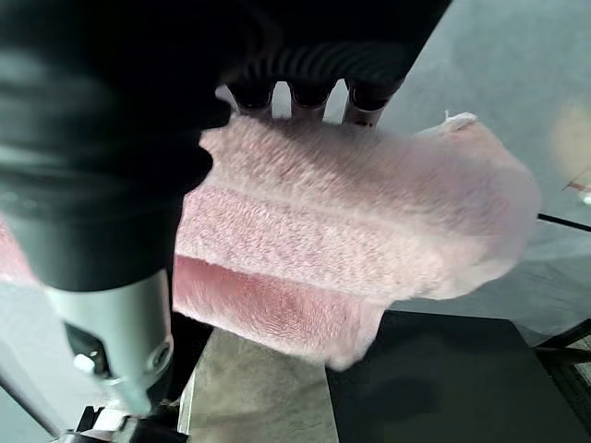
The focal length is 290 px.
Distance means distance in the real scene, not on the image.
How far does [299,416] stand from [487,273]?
235mm

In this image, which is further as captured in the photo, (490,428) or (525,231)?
(490,428)

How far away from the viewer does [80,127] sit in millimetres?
42

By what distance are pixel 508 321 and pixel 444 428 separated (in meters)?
0.29

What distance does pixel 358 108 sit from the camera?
0.12 meters

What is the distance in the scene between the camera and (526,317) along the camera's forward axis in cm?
52.4

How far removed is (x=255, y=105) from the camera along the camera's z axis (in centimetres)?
10.5

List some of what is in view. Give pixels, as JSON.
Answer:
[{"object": "hem", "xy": [324, 232]}]

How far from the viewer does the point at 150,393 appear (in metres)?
0.09

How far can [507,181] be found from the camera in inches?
5.63

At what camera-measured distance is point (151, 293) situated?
2.75 inches

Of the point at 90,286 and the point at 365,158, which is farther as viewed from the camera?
the point at 365,158

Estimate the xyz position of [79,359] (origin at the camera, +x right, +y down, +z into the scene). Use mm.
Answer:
(-52, 32, 76)

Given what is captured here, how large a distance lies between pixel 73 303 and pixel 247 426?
27.8 centimetres

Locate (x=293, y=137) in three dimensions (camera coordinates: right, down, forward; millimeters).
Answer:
(5, -40, 120)

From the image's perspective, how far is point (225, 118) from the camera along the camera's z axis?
7.0cm

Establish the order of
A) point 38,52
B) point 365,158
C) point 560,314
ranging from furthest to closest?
point 560,314 > point 365,158 > point 38,52

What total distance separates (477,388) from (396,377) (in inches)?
5.26
